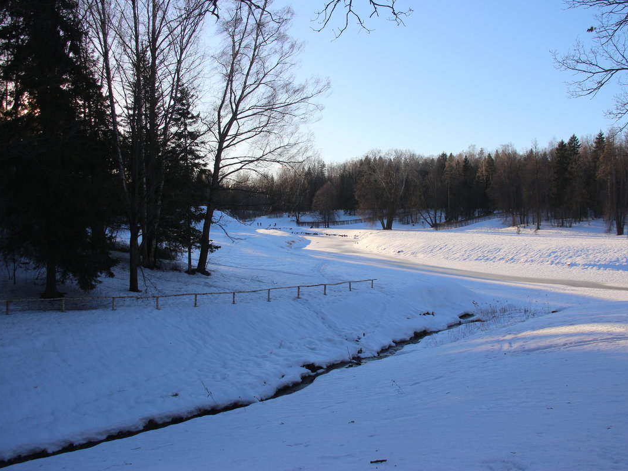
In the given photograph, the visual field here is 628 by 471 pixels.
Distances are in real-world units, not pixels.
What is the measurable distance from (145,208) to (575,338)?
14342 mm

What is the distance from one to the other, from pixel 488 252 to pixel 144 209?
3088 centimetres

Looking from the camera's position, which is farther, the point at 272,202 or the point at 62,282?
the point at 272,202

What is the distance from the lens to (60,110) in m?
13.0

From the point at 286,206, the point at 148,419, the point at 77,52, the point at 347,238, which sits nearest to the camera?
the point at 148,419

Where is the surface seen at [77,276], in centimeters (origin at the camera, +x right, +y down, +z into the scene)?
(-818, 142, 1391)

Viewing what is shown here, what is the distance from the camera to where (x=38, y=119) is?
41.2ft

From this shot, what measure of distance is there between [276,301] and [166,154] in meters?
7.44

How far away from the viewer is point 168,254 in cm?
2378

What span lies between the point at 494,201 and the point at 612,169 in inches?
1242

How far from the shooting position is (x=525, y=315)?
16.5 m

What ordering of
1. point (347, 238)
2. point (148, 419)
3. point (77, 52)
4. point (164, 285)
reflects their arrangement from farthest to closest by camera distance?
point (347, 238) > point (164, 285) > point (77, 52) > point (148, 419)

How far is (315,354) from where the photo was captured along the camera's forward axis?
13125mm

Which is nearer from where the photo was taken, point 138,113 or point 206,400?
point 206,400

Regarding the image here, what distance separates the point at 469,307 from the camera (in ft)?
65.6

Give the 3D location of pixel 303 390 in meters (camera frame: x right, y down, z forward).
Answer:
(-0.27, 3.95, 10.15)

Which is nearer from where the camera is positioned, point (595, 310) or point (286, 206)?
point (595, 310)

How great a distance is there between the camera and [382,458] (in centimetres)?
457

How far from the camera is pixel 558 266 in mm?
30272

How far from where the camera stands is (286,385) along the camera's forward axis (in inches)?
434

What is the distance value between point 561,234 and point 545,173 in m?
19.8

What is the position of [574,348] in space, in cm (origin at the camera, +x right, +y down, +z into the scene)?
(564, 244, 857)

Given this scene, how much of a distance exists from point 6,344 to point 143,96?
9.23m
